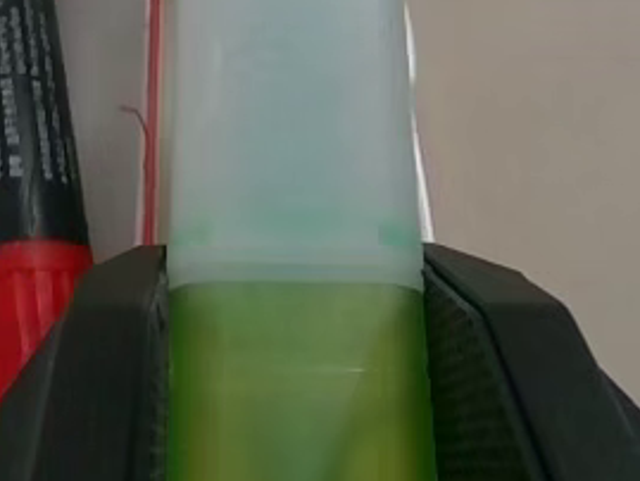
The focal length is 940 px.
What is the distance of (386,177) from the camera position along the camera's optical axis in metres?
0.102

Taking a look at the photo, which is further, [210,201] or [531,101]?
[531,101]

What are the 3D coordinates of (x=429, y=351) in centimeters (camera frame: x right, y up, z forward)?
(1.1, -1.1, 9.5)

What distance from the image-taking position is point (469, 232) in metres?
0.150

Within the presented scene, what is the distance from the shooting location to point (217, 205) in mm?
100

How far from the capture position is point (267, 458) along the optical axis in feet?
0.290

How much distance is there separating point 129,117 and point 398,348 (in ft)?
0.223

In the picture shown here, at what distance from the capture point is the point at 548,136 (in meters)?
0.164

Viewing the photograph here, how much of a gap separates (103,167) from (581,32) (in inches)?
3.67

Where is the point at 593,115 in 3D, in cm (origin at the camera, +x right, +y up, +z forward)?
(4.7, 2.2, 16.7)

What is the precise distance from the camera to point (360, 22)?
0.363 ft

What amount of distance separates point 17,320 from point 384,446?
4.6cm

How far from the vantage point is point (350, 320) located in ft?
0.308

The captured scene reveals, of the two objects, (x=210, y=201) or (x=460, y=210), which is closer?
(x=210, y=201)

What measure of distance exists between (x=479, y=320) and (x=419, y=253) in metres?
0.019

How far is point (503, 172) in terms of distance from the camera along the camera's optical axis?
158 mm

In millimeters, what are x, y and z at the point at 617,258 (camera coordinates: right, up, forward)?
(46, -3, 151)

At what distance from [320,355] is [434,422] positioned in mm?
13

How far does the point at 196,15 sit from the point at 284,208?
3.0 centimetres

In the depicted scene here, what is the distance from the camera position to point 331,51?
0.355ft

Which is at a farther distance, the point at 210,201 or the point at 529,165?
the point at 529,165
